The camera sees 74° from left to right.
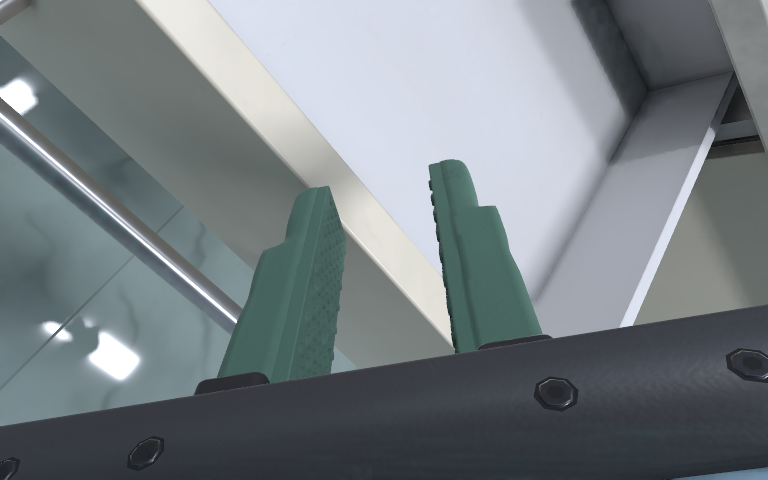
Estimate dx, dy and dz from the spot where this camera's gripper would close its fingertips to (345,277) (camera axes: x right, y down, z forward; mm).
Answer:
(-17, 27, 66)

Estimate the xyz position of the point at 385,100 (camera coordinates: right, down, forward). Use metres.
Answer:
(0.001, -0.088, 0.323)

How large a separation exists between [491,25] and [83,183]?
30.4cm

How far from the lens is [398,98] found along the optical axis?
329mm

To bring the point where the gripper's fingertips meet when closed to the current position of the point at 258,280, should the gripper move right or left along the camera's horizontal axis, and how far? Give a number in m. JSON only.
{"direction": "left", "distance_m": 0.028}

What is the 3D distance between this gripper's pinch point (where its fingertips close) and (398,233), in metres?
0.041

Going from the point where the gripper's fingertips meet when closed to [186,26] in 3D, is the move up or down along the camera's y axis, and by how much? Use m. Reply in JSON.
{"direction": "up", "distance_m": 0.051}

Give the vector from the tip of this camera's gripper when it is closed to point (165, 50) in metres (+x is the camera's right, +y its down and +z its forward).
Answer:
(-0.066, -0.046, 0.001)

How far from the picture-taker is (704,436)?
50mm

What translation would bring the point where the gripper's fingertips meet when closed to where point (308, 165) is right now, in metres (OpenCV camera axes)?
(-0.026, -0.014, 0.019)

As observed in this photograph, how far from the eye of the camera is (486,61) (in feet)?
1.238

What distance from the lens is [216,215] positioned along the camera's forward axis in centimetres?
25.9

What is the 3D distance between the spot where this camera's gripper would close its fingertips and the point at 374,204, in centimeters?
3.4

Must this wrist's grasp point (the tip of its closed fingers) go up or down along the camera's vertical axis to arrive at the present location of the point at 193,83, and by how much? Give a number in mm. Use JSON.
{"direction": "up", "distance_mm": 38}

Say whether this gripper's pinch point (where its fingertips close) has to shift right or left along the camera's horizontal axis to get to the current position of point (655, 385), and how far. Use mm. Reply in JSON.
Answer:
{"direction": "right", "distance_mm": 29}

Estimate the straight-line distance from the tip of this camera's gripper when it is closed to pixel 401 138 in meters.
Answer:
0.186

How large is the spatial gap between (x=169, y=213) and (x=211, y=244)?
0.098m

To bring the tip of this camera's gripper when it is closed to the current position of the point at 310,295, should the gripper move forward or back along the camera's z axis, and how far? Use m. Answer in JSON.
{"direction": "back", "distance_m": 0.043}

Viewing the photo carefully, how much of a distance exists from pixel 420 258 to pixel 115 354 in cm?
88.7

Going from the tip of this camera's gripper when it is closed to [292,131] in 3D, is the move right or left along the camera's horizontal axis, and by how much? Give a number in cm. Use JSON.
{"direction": "left", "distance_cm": 3.0}
